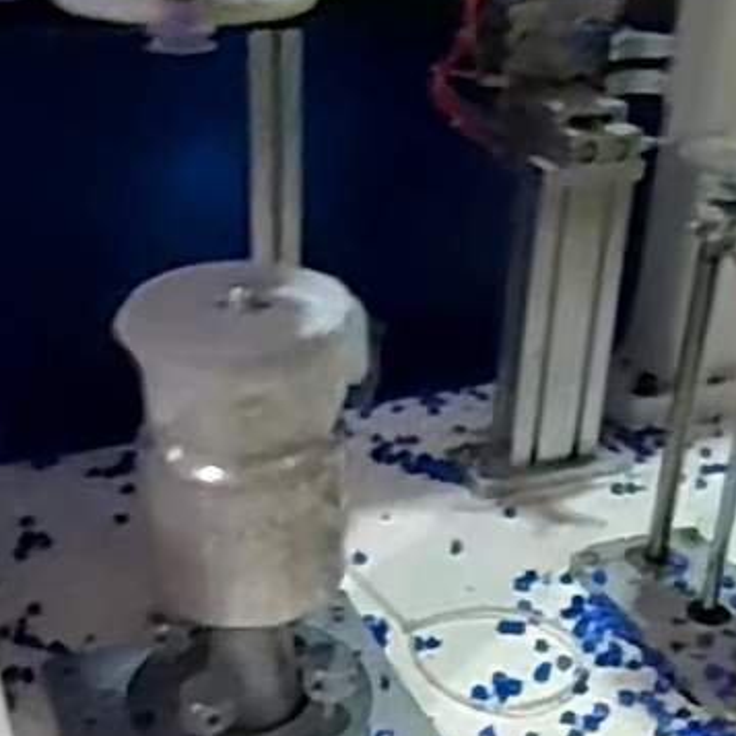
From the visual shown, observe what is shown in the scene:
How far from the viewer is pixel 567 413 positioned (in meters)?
1.003

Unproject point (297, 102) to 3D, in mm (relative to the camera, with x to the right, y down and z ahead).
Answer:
(-52, -199, 959)

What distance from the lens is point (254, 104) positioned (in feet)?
3.150

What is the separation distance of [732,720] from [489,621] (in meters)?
0.175

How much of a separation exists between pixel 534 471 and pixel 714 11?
39.0cm

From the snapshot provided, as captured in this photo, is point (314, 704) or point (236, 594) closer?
point (236, 594)

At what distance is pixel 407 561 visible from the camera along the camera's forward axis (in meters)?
0.911

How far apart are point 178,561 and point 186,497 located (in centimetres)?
4.2

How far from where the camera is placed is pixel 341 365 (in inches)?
23.86

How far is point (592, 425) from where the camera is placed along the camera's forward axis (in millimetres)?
1014

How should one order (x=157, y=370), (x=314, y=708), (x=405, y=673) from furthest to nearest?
(x=405, y=673)
(x=314, y=708)
(x=157, y=370)

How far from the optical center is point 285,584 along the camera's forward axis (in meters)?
0.642

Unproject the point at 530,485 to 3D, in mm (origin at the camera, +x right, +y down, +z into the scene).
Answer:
(132, 95, 1003)

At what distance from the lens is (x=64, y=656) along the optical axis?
80.0 cm

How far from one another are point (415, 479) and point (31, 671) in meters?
0.349

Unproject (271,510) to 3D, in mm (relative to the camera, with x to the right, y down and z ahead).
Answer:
(-48, 70, 616)

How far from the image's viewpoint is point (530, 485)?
100.3cm

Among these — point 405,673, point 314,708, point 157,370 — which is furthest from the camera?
point 405,673

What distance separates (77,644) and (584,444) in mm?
432

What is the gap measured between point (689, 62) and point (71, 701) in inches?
26.68

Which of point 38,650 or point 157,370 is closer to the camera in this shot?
point 157,370

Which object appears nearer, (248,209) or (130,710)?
(130,710)

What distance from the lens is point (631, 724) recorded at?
759 mm
